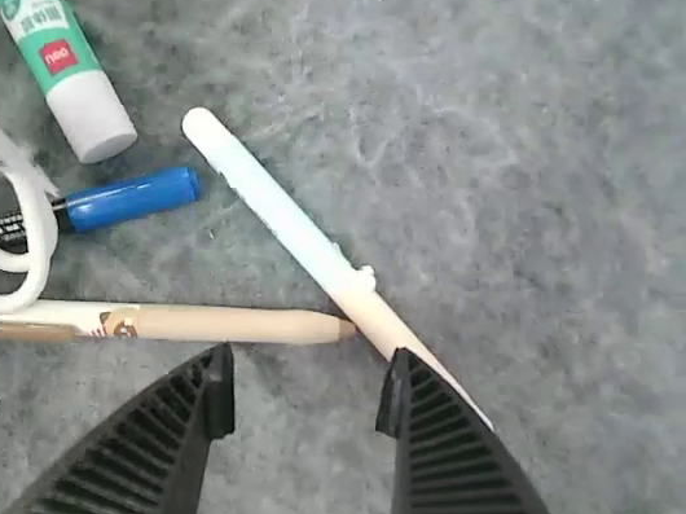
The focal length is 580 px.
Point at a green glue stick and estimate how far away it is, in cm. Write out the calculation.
Pixel: (52, 36)
Edge pixels: (29, 66), (85, 35)
Span in pixels = √((85 - 29)² + (66 - 35)²) = 64 px
Physical span ≈ 2.0 cm
Depth = focal length × physical span / span in pixels = 580 × 2.0 / 64 = 18.1 cm
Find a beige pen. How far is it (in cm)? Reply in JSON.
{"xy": [115, 323], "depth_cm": 18.3}
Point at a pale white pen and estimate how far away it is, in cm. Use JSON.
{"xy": [286, 225], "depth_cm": 18.9}
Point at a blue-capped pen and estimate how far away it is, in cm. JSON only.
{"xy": [128, 200], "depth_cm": 18.8}
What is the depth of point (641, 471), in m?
0.192
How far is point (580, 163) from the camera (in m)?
0.215
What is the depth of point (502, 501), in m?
0.088
